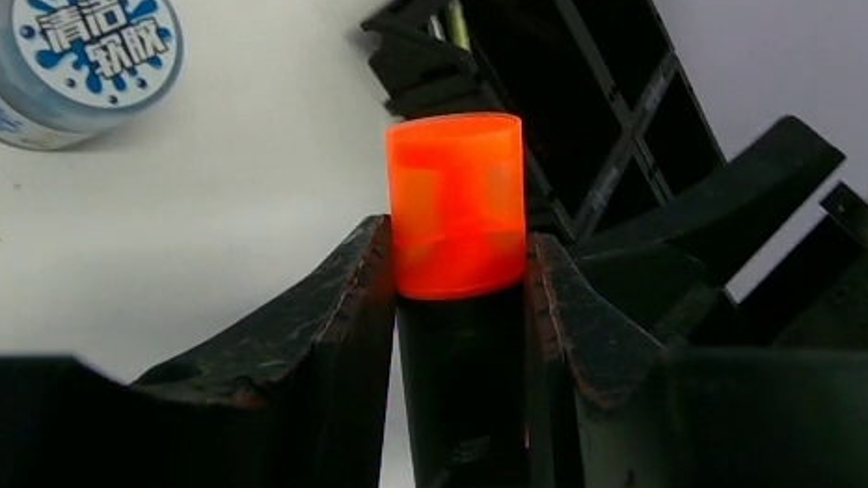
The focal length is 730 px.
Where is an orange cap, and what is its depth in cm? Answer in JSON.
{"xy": [459, 209], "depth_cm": 13.3}
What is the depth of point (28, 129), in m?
0.279
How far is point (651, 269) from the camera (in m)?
0.193
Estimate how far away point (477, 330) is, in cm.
9.0
